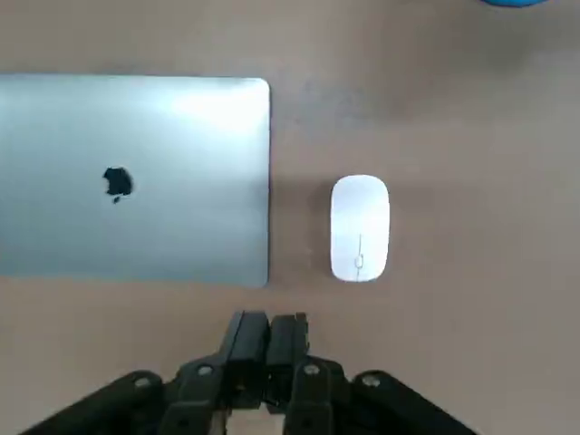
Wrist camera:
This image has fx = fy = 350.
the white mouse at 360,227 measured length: 11.2 cm
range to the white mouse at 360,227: 35.4 cm
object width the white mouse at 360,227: 6.0 cm
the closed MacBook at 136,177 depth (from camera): 35.7 cm
